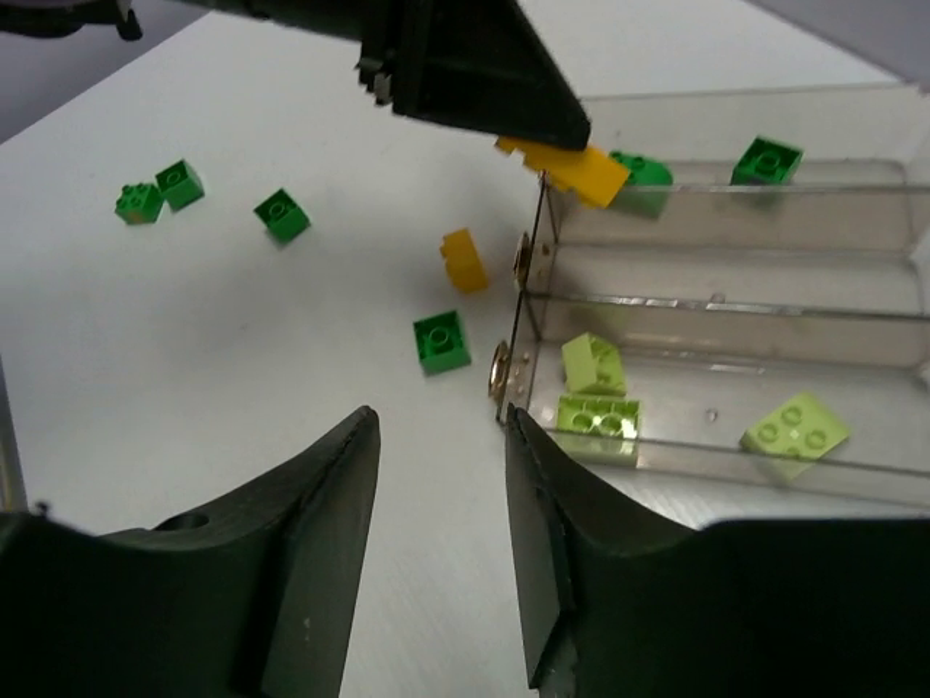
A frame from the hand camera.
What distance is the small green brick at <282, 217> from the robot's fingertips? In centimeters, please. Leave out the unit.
36.5
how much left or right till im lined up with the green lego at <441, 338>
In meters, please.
0.011 left
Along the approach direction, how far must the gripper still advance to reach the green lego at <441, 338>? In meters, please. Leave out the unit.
0.171
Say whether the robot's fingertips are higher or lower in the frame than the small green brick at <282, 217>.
lower
